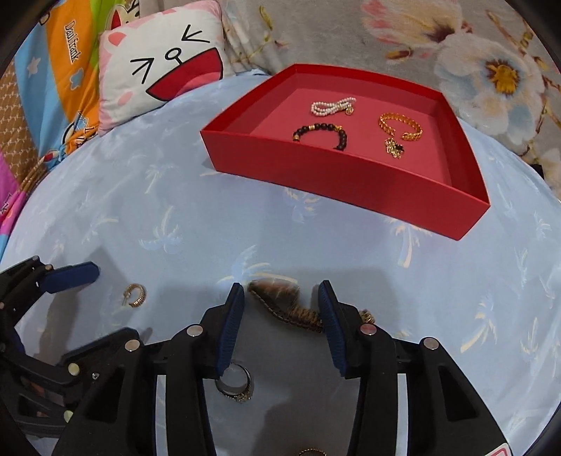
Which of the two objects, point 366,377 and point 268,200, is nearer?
point 366,377

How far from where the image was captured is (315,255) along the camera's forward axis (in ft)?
0.466

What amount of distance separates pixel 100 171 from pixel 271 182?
0.278m

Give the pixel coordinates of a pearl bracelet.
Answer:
(331, 105)

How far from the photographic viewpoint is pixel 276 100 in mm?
264

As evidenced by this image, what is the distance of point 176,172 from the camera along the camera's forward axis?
207mm

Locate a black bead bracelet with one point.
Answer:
(323, 133)

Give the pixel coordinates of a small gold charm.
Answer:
(394, 147)

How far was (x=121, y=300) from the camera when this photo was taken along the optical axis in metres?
0.122

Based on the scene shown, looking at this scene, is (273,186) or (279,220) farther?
(273,186)

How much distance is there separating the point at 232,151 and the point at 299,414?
0.191 m

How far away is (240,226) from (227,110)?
12.3cm

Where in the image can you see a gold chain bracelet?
(400, 126)

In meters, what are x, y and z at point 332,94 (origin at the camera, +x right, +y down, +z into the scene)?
(0.080, -0.222, 0.283)

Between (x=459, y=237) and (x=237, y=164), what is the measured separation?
20.1 centimetres

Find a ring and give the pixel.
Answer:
(236, 384)

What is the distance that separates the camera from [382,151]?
202 mm

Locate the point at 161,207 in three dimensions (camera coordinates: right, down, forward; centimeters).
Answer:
(-11.0, -2.6, 17.7)

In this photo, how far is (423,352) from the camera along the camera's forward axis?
0.059 m

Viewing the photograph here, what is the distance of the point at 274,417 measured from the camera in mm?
82

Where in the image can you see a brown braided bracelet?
(284,305)

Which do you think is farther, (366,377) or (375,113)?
(375,113)

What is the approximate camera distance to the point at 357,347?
0.227ft
